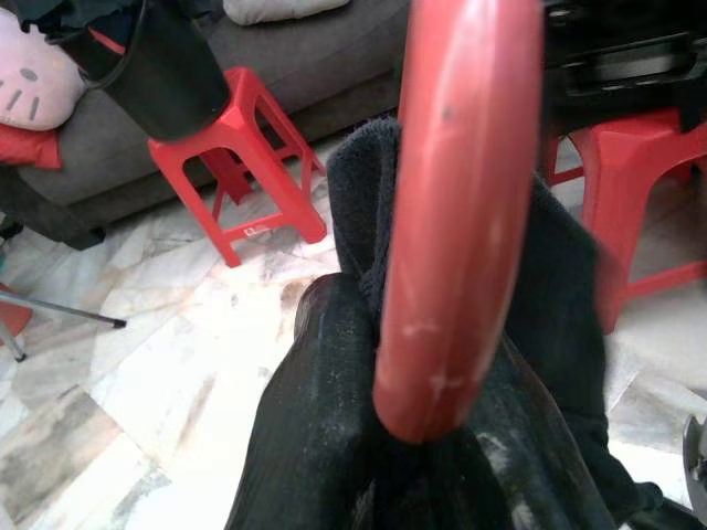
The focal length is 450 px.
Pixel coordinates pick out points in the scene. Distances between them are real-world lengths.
direct distance pixel <143, 474>–pixel <597, 133> - 1.130 m
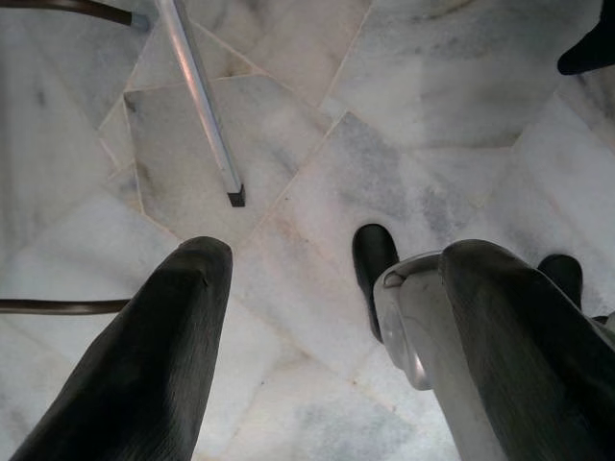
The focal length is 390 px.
direct distance pixel <537, 189>–pixel <180, 280> - 0.655 m
